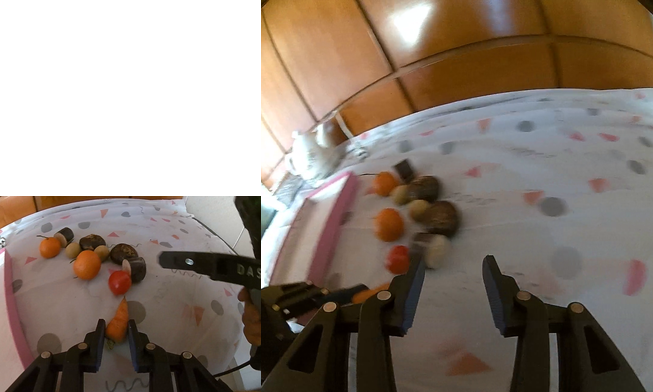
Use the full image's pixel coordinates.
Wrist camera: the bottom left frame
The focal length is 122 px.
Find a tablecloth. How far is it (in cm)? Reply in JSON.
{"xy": [166, 311], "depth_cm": 14.2}
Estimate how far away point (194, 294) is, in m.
0.16
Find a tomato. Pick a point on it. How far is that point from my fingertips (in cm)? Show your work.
Where the fingertips would meet: pixel (115, 321), depth ≈ 13.1 cm
Tomato: pixel (119, 282), depth ≈ 14.1 cm
Forward = object depth − fingertip depth = 14.1 − 13.1 = 1.0 cm
Right of the fingertips ≈ 0.5 cm
Down from the fingertips ≈ -4.4 cm
Distance = √(forward² + right² + down²) = √(1.0² + 0.5² + (-4.4)²) = 4.5 cm
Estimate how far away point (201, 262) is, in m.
0.09
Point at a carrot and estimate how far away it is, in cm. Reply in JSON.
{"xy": [117, 323], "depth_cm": 11.0}
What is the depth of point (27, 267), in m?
0.17
